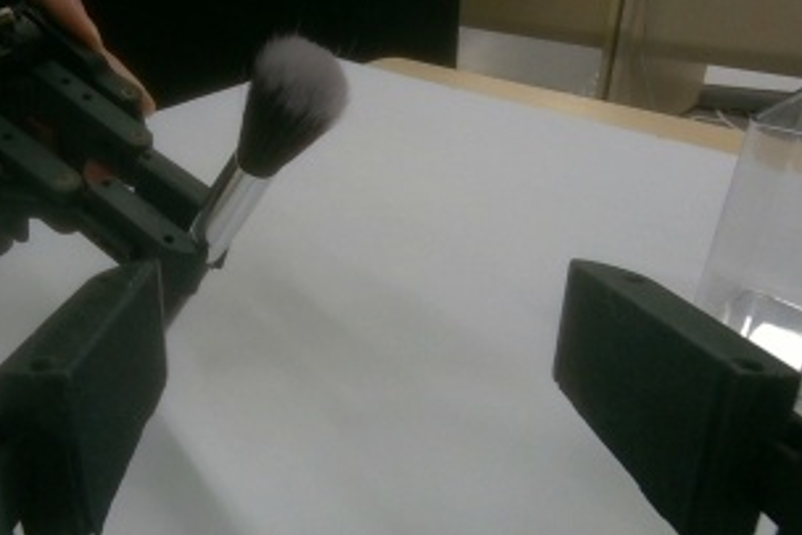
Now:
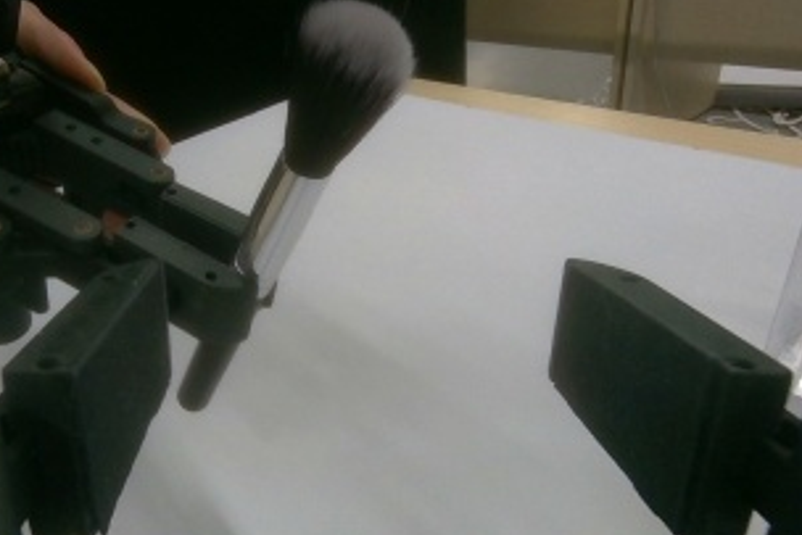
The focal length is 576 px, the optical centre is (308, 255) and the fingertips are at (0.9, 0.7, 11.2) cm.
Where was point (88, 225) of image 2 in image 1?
[69, 178]
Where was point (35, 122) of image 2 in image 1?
[33, 71]
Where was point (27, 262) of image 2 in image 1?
[13, 202]
